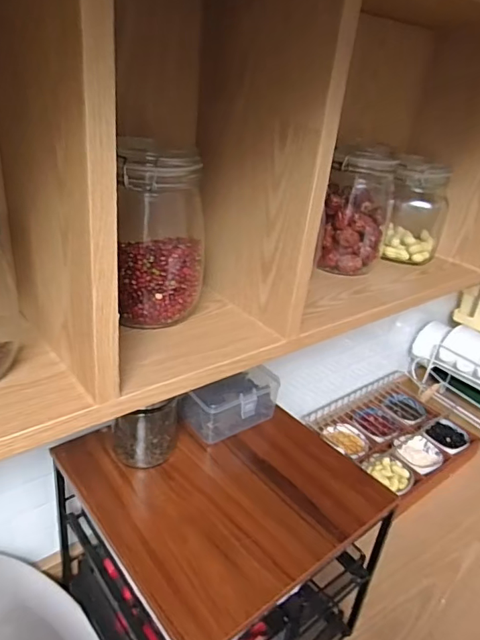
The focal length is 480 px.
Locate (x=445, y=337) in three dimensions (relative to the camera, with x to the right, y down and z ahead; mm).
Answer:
(492, 43, 1144)

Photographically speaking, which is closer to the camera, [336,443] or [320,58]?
[320,58]

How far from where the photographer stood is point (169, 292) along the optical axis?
444mm

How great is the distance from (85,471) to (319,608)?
384mm

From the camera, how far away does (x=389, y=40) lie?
63.1cm

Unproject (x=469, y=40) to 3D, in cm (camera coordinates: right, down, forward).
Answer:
(31.5, -38.4, 65.6)

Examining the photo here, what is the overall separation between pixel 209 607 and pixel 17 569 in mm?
339

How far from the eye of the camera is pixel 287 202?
1.439 ft

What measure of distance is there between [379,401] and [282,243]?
2.528 ft

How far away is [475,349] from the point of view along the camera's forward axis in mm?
1097

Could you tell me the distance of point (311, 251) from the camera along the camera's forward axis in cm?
44.3

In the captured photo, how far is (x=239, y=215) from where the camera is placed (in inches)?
19.54

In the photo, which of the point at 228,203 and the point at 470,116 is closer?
the point at 228,203

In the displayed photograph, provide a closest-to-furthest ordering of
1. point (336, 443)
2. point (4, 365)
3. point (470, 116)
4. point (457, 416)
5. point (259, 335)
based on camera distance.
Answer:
point (4, 365) < point (259, 335) < point (470, 116) < point (336, 443) < point (457, 416)

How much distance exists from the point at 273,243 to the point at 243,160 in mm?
89

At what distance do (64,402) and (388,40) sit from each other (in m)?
0.605

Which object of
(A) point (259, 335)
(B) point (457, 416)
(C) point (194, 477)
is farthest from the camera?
(B) point (457, 416)

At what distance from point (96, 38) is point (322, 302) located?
38.1 cm

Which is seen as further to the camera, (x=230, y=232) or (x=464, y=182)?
(x=464, y=182)

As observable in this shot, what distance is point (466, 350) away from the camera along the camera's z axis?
43.38 inches

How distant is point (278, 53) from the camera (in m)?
0.408

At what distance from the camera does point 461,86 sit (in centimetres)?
68.4

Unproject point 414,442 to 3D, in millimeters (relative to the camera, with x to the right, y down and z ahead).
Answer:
(369, 258, 1009)
